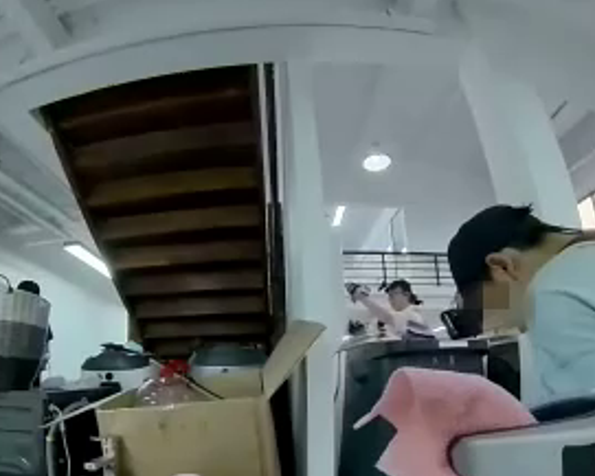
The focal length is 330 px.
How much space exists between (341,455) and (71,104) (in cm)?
238.3

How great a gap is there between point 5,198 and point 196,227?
1.59 metres

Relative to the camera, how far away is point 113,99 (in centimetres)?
183.0

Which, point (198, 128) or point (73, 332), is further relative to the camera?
point (73, 332)

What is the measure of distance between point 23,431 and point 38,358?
332 mm

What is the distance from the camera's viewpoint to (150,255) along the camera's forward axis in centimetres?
243.0

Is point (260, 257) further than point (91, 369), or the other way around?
point (260, 257)

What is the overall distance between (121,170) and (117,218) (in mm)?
421

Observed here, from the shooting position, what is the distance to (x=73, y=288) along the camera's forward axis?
3588 mm

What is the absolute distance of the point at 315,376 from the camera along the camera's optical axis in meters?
1.08

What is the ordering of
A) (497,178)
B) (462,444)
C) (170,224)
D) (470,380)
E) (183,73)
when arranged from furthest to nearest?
(170,224), (183,73), (497,178), (470,380), (462,444)

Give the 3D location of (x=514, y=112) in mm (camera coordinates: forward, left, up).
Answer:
(1332, -888, 566)

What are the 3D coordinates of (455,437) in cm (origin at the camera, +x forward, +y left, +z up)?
(15.6, -9.4, -10.5)

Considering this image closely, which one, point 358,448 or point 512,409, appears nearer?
point 512,409

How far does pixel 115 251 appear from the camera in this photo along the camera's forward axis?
2417mm

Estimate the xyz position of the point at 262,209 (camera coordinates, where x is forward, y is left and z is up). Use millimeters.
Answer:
(2297, 233, 196)

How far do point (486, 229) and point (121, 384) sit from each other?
196.3 centimetres

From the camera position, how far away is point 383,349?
3.871ft

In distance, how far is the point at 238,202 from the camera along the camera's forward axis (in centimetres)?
234.4

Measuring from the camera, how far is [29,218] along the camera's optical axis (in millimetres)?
2507

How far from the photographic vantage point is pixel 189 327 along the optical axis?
9.371 ft

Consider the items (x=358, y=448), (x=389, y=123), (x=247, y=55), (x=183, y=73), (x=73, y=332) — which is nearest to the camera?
(x=358, y=448)

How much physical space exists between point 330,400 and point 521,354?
79.3 centimetres
